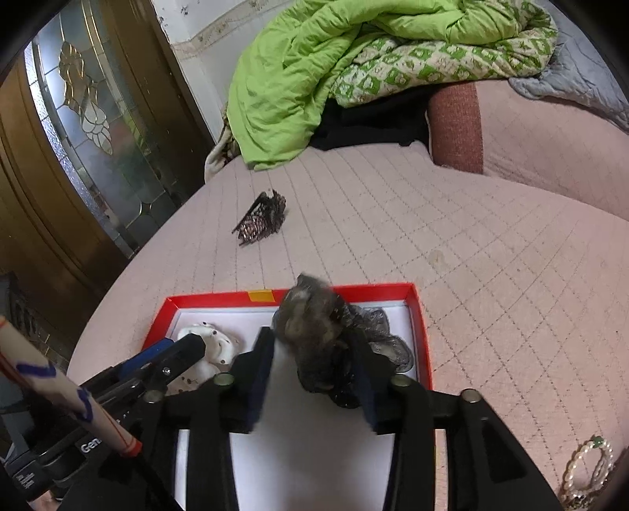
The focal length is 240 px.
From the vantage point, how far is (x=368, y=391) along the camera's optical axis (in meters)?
0.078

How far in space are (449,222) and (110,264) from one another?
3.080 ft

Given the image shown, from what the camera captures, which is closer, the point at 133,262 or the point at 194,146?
the point at 133,262

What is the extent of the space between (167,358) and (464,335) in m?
0.218

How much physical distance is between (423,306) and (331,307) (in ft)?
0.339

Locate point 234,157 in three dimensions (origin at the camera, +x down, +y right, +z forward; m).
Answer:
(-0.338, -0.226, 0.639)

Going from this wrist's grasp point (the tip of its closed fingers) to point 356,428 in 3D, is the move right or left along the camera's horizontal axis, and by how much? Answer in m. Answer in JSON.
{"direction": "right", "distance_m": 0.031}

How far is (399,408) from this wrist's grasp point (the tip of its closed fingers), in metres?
0.069

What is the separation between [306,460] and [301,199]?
33.9cm

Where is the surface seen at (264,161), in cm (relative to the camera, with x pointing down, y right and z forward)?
(-22.7, -9.5, 46.0)

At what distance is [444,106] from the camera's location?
0.314 metres

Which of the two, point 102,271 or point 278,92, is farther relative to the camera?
point 102,271

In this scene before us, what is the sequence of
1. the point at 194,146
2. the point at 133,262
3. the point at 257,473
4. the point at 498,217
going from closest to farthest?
1. the point at 257,473
2. the point at 498,217
3. the point at 133,262
4. the point at 194,146

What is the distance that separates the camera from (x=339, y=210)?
325 mm

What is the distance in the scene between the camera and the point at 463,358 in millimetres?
155

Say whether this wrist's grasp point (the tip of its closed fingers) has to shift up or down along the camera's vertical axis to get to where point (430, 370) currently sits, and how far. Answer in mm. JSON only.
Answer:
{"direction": "down", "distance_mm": 27}

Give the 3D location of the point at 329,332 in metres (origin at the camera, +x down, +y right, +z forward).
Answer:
(0.035, 0.011, 0.135)

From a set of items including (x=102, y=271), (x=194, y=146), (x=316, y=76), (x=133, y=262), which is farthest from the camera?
(x=194, y=146)

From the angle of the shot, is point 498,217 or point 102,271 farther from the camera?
point 102,271

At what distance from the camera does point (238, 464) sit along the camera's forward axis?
133 mm

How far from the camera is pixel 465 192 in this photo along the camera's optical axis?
29.4cm

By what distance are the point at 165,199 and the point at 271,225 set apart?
716 mm

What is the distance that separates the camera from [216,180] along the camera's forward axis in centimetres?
53.4

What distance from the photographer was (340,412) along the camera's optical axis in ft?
0.496

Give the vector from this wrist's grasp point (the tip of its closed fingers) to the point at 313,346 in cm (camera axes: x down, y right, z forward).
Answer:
(0.6, 0.1, 0.3)

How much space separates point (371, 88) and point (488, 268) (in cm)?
38.2

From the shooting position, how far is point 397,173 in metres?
0.353
